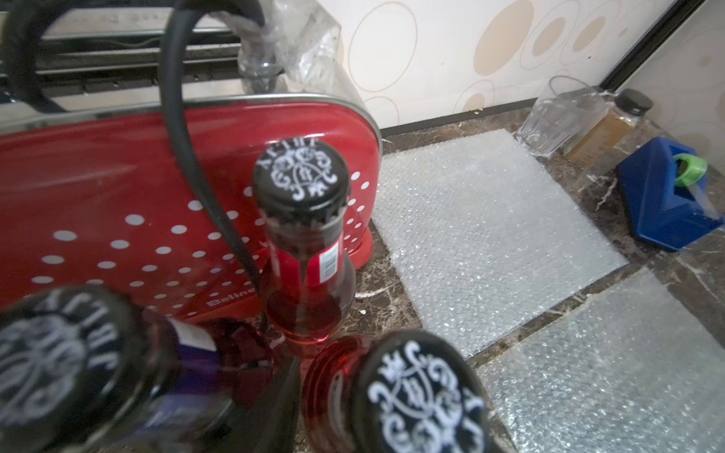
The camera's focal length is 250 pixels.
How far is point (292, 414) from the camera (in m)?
0.072
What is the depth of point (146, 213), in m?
0.110
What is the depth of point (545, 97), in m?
0.384
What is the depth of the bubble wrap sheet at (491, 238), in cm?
32.3
